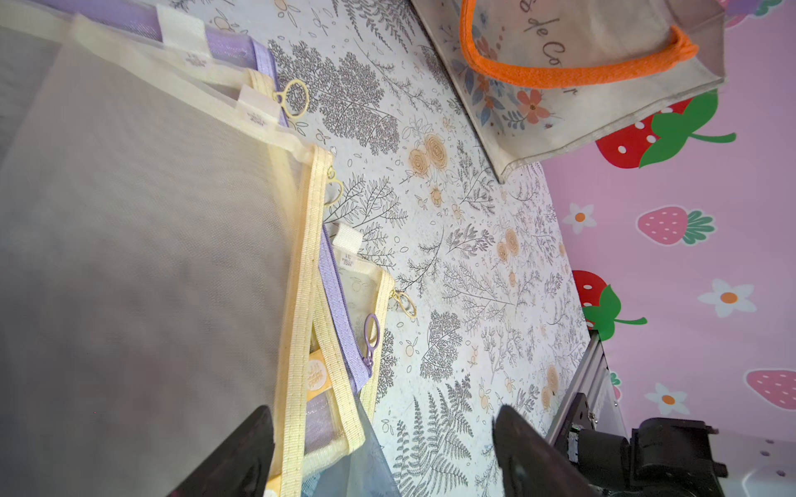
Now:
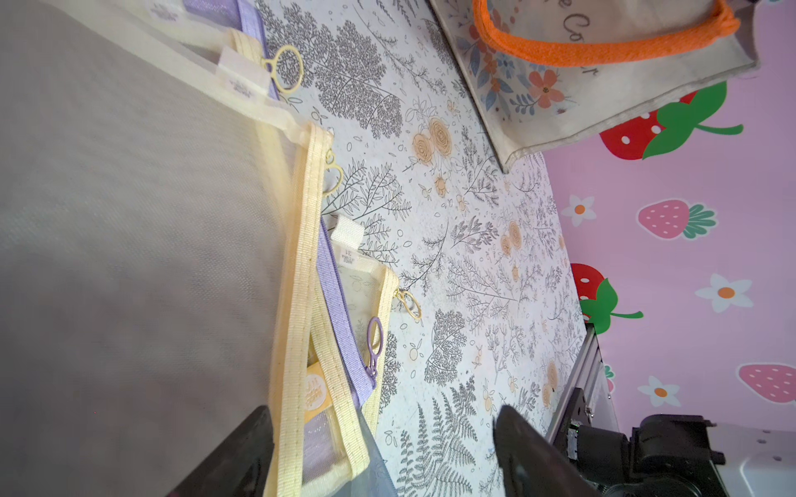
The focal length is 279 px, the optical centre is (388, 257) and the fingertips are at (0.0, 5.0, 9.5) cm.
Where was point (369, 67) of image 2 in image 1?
[368, 92]
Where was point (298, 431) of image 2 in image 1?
[302, 406]
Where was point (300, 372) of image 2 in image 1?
[303, 356]
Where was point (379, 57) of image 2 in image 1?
[378, 82]
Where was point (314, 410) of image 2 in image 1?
[316, 390]
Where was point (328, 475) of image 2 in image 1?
[328, 448]
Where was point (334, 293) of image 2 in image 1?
[334, 291]
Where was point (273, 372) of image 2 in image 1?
[280, 354]
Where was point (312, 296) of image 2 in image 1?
[315, 292]
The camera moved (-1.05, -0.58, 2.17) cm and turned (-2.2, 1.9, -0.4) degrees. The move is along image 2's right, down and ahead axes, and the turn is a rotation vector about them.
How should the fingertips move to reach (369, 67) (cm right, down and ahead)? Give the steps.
Same point in image 1: (368, 92)
Lens distortion: small
Corrected for the turn = (368, 92) rotated by (2.2, -1.9, 0.4) degrees = (359, 77)
Disparity in x = 359 - 369 = -10 px
Pixels from centre = 359 - 388 = -29 px
Depth = (focal length · move right - pixels from centre · move ahead) / disparity = (279 · (-1.05) - (-29) · 2.17) / (-10) = (-292.95 - (-62.93)) / (-10) = -230.02 / (-10) = 23.0 cm
Right of the camera ≈ -1.6 cm
Down from the camera ≈ -14.7 cm
From the fingertips = (right, down, depth) - fingertips = (-1.6, -14.7, 23.0) - (0.0, 5.0, 9.5) = (-1.6, -19.7, 13.5) cm
Is that point where the fingertips would close? no
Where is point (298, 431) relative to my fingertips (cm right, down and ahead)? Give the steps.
Same point in image 1: (302, 406)
Lens distortion: small
Corrected for the turn = (302, 406) rotated by (2.2, -1.9, 0.4) degrees = (293, 393)
Disparity in y = 393 - 431 = -38 px
Pixels from centre = 393 - 257 = 136 px
Depth = (focal length · move down - pixels from centre · move ahead) / disparity = (279 · (-0.58) - 136 · 2.17) / (-38) = (-161.82 - 295.12) / (-38) = -456.94 / (-38) = 12.0 cm
Right of the camera ≈ -3.9 cm
Down from the camera ≈ 7.0 cm
From the fingertips = (right, down, depth) - fingertips = (-3.9, 7.0, 12.0) - (0.0, 5.0, 9.5) = (-3.9, 2.0, 2.5) cm
Is that point where the fingertips would close? no
